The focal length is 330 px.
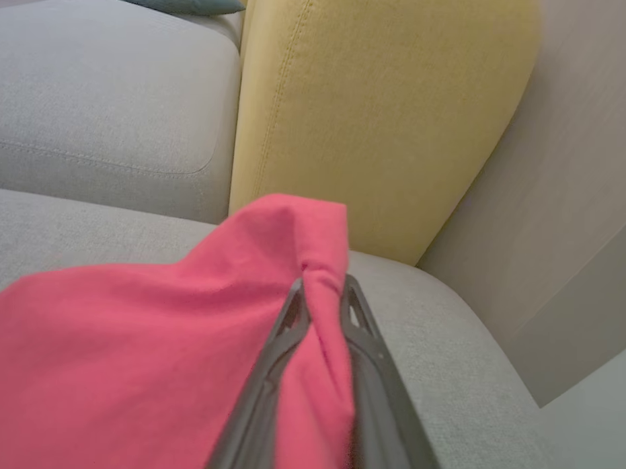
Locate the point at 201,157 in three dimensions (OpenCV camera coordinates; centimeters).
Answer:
(-16.4, -11.2, 50.1)

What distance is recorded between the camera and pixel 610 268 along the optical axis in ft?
1.03

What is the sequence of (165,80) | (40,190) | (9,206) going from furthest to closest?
1. (165,80)
2. (40,190)
3. (9,206)

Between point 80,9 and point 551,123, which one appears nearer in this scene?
point 551,123

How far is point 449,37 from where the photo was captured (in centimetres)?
33.4

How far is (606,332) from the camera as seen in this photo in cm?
35.3

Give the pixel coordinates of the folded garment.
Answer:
(91,340)

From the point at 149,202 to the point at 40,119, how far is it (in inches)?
6.30

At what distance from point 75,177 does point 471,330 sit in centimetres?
49.1

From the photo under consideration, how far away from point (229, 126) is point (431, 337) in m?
0.54

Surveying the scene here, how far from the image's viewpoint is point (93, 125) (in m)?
0.44

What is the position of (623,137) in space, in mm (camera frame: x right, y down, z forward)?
(293, -92, 303)

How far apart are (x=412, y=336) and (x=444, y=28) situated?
0.969ft

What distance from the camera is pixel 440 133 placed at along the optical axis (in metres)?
0.39

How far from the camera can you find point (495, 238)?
41.9 cm

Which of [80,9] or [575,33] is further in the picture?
[80,9]

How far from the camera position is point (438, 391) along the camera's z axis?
24.0 cm

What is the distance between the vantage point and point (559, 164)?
0.36m
